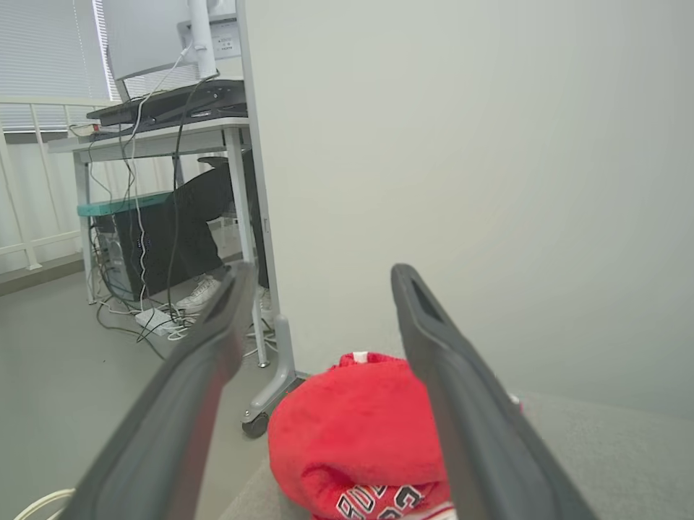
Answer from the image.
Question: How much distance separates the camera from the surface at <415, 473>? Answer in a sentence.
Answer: The depth is 251 mm.

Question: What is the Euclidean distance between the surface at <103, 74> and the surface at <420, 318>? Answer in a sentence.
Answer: That's roughly 3040 mm.

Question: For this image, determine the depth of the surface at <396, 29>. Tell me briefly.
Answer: 624 mm.

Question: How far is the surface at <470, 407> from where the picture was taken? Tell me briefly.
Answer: Estimated at 65 mm.

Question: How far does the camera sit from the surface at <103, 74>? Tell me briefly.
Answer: Looks like 2264 mm.

